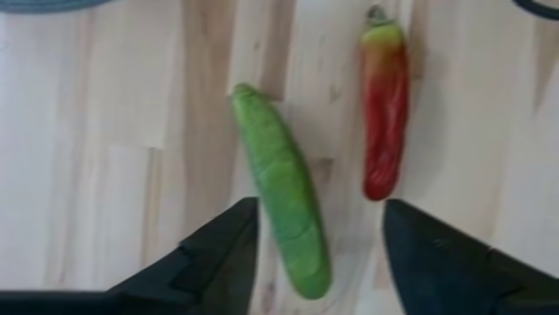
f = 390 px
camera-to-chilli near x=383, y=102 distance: 26.2 centimetres
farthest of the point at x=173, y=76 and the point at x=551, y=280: the point at x=173, y=76
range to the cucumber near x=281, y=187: 26.9 centimetres
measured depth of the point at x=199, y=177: 30.6 centimetres
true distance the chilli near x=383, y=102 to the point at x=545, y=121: 13.5 centimetres
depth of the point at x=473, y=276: 6.3 centimetres
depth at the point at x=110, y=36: 29.8 centimetres
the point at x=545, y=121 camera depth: 28.6 centimetres
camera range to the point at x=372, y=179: 27.6 centimetres
